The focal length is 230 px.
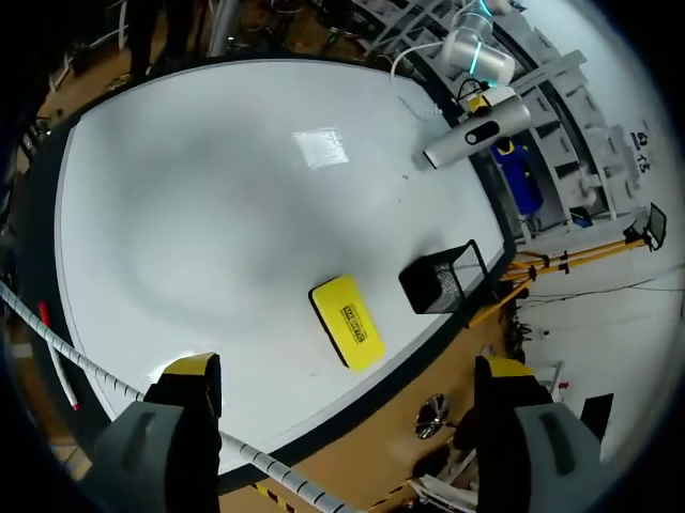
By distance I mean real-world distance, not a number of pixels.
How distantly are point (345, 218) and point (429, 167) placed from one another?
25.3cm

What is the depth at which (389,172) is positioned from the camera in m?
0.35

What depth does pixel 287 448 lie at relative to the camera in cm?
20.0

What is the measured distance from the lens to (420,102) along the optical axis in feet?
1.59

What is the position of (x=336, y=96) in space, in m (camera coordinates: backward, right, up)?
(-0.340, -0.022, 0.308)

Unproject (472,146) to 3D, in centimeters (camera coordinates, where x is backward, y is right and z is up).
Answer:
(-25.9, 17.9, 16.5)

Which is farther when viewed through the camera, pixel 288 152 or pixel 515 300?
pixel 515 300

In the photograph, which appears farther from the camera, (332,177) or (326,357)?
(332,177)

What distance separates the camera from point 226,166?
0.23m

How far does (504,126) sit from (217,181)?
368 millimetres

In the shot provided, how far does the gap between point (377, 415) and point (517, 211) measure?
5.792 feet

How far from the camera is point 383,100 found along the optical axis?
404mm

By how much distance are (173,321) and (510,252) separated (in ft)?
2.55

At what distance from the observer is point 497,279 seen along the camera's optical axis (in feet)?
1.59

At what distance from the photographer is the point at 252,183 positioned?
0.24 meters

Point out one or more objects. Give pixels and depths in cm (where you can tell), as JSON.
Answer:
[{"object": "eraser", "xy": [347, 320], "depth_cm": 24.2}, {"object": "mesh holder", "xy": [445, 279]}, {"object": "probe", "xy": [471, 137], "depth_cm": 24.7}]

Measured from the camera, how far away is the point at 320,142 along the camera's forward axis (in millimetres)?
302

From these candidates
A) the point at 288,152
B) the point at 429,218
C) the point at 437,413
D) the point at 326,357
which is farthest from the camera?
the point at 437,413
